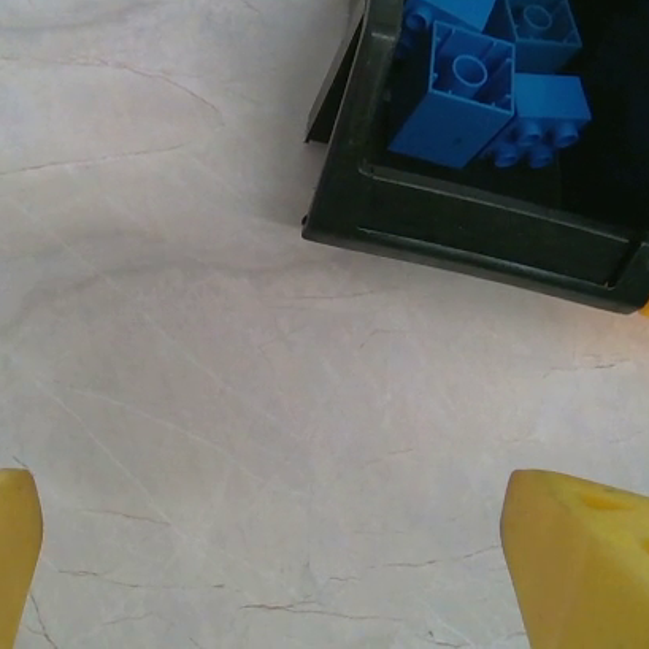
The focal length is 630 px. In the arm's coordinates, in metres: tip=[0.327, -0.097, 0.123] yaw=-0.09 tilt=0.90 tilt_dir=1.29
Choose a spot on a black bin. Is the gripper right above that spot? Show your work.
Black bin: pixel (483, 229)
Going straight down, the gripper lands at: (189, 529)
Error right in the image ~ 0.085 m
Error up in the image ~ 0.087 m
Image right, in the arm's axes = (cos(yaw), sin(yaw)) = (cos(-0.09), sin(-0.09)) = (0.996, -0.090)
Image up, in the arm's axes = (-sin(yaw), cos(yaw)) = (0.090, 0.996)
Move = error right * image right + error up * image up = 0.085 * (0.996, -0.090) + 0.087 * (0.090, 0.996) = (0.092, 0.079) m
New position = tip + move = (0.327, -0.097) + (0.092, 0.079) = (0.419, -0.018) m
Length of the move = sqrt(0.092**2 + 0.079**2) = 0.121 m
Lined up (within 0.02 m)? 0.121 >= 0.02, so no
